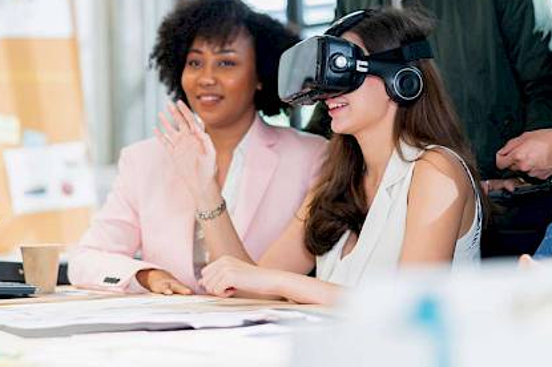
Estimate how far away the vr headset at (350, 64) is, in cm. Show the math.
Edge pixels: (280, 58), (432, 57)
Real size ≈ 32.0 cm
Apparent size = √((432 − 280)² + (58 − 57)²) = 152 px
Focal length ≈ 1190 px
Distance from the camera = focal length × real size / apparent size = 1190 × 32.0 / 152 = 250.5 cm
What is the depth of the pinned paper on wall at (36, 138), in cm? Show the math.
Edge pixels: (22, 139), (47, 139)
Real size ≈ 11.5 cm
Apparent size = 47 − 22 = 25 px
Distance from the camera = focal length × real size / apparent size = 1190 × 11.5 / 25 = 547.4 cm
